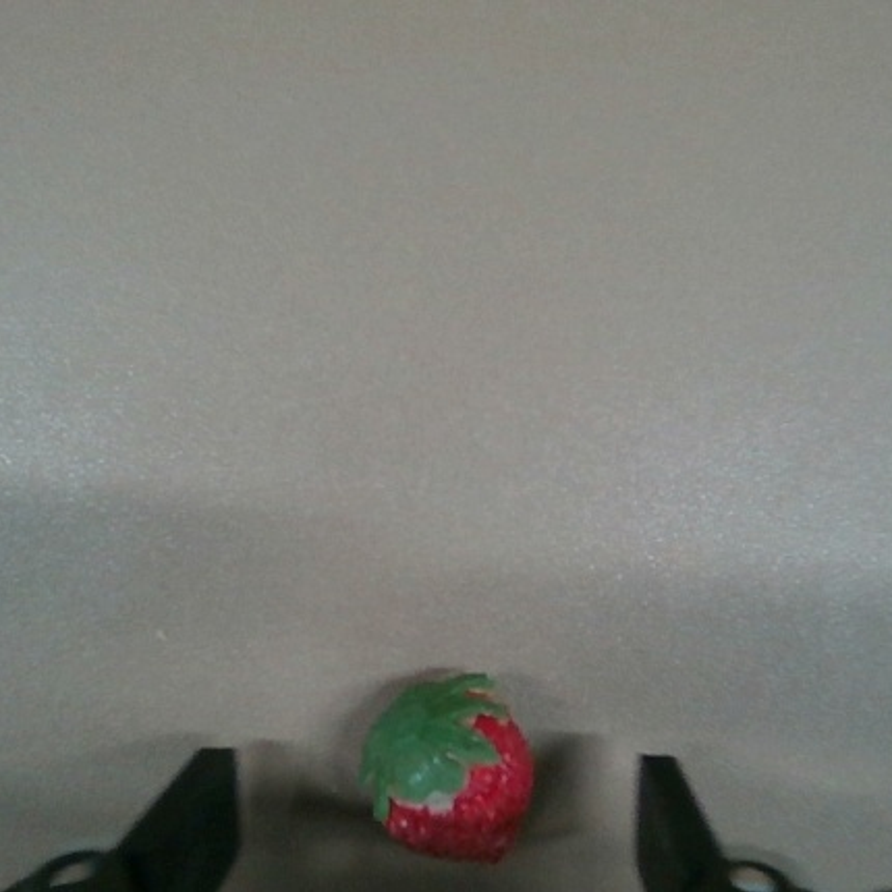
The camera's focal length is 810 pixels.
Question: Q: Based on the wrist camera image, which vertical direction must the end effector shift to point directly at the strawberry at pixel 447,758?
Answer: Up.

Question: what is distance of the strawberry at pixel 447,758 to the camera
Round it.
Answer: 0.14 m.

